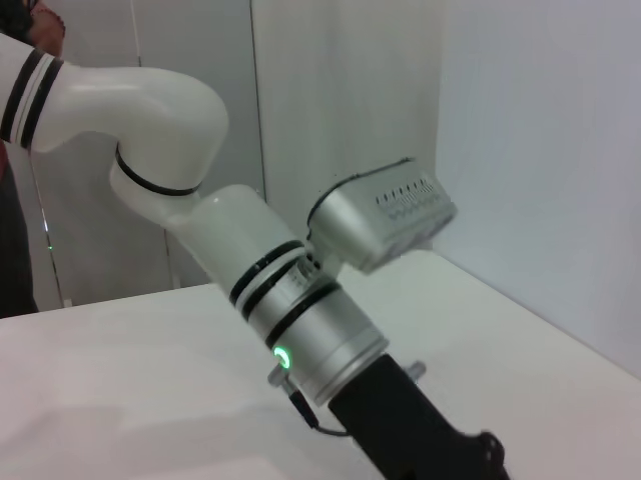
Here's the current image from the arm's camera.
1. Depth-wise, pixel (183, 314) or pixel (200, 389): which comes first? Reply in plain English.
Between pixel (183, 314) and pixel (200, 389), the one that comes first in depth is pixel (200, 389).
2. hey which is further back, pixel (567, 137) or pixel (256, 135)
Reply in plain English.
Measured from the camera, the farther of pixel (567, 137) and pixel (256, 135) is pixel (256, 135).
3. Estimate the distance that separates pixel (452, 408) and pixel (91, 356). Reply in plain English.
The distance from pixel (452, 408) to pixel (91, 356) is 35.6cm.
